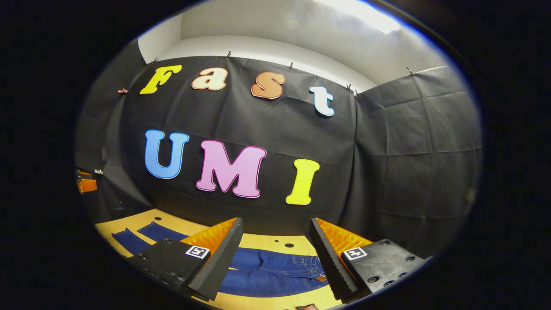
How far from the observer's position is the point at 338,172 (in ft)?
2.713

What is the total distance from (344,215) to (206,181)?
906mm

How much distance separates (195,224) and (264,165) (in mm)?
612

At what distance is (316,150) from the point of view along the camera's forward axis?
78.4cm

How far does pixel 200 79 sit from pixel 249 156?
2.119 feet

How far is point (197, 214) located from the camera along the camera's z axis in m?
0.657

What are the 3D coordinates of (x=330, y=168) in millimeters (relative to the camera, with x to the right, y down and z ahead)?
(336, 75, 810)

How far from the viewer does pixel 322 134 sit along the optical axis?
0.798 meters

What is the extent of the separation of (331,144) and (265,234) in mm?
757

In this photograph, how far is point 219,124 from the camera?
25.66 inches

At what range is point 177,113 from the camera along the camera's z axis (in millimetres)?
605

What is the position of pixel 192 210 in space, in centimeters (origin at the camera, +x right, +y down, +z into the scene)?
(-49.1, 34.9, 64.9)

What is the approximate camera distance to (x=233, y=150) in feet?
2.195

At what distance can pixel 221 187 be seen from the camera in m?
0.653

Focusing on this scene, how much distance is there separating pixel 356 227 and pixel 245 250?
71.3cm

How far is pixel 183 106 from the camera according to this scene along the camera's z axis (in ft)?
2.007

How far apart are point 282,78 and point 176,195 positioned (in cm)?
104.5

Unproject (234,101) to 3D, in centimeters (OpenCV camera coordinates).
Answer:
(-22.4, -34.6, 65.8)
